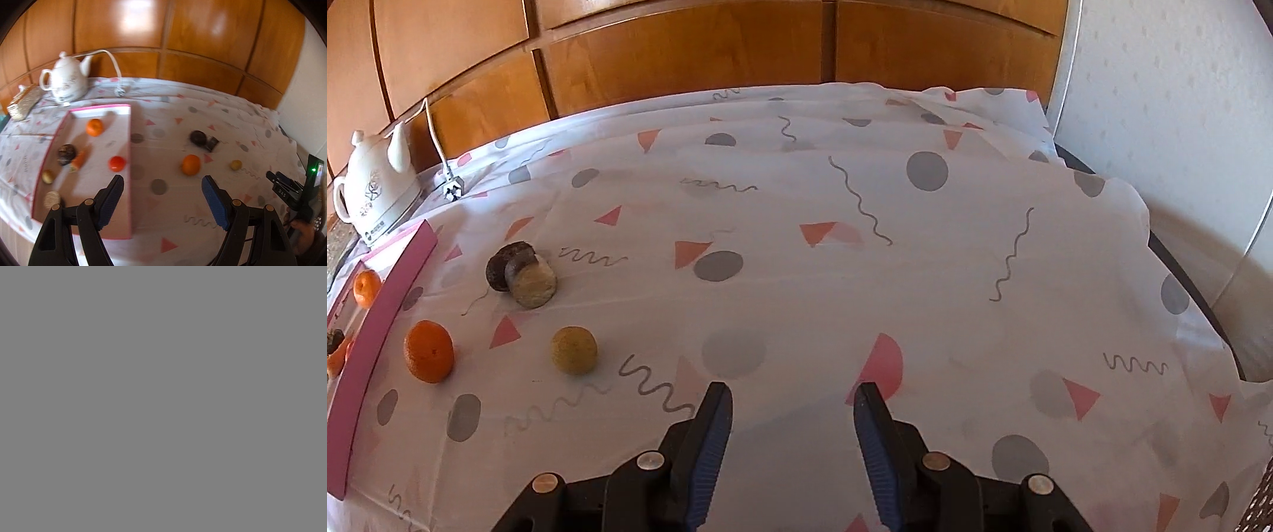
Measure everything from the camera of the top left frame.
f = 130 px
How broad is the tomato at 116,163, in inches? 1.1 inches
What depth would a depth sensor at the camera report for the teapot at 66,81, in inches? 11.2 inches
I want to know how far the tomato at 116,163 is from the camera. [inches] 7.8 inches
